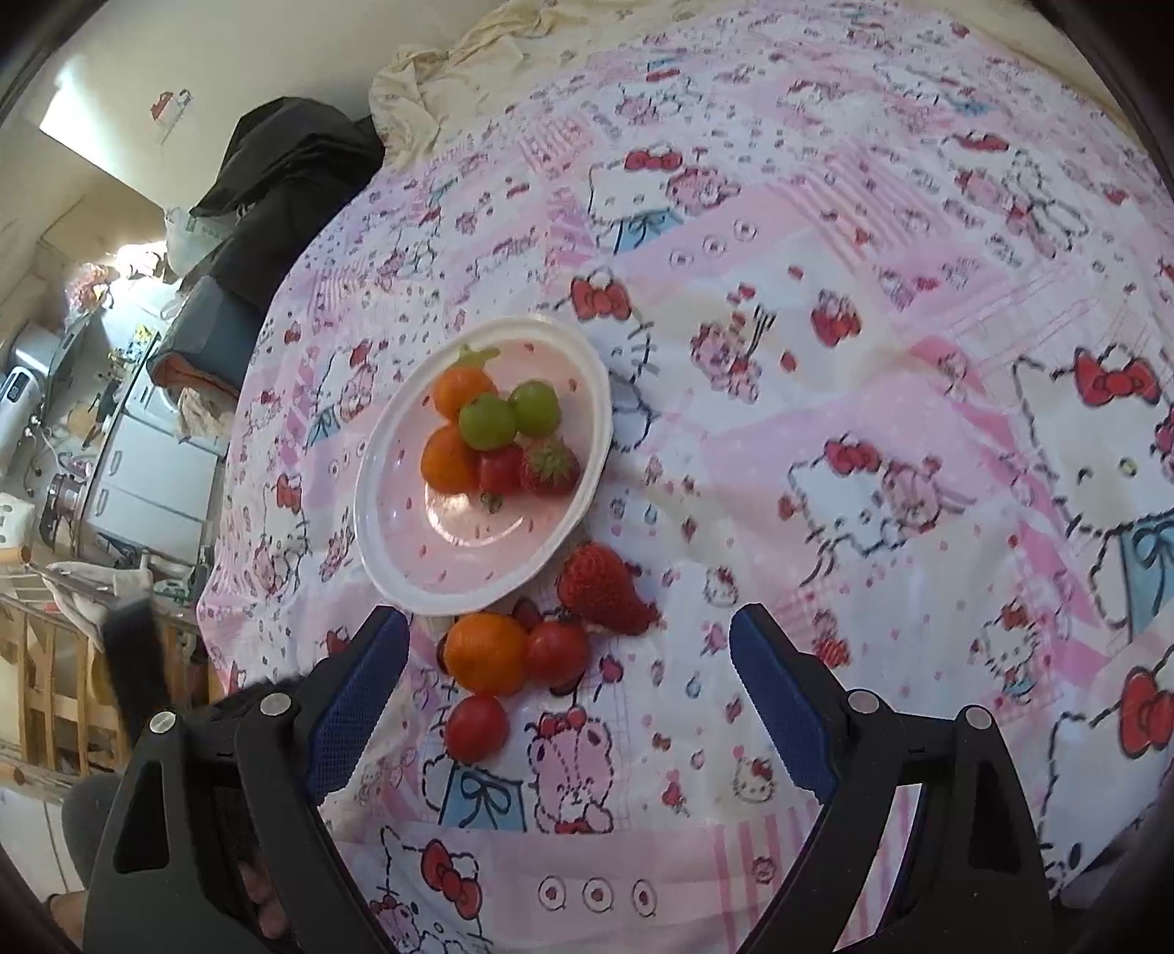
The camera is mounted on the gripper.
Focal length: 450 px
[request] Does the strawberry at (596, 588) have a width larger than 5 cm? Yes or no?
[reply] no
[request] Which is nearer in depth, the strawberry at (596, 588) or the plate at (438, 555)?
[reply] the strawberry
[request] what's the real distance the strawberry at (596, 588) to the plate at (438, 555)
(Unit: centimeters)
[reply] 12.8 cm
